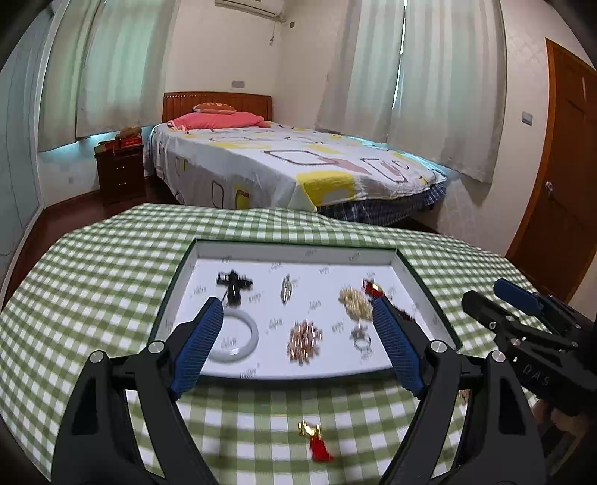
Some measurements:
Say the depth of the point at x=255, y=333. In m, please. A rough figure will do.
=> 0.23 m
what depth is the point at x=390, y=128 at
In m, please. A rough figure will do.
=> 1.61 m
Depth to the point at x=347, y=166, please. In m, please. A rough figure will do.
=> 0.77 m
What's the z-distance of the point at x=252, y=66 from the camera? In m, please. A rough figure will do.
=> 2.13 m
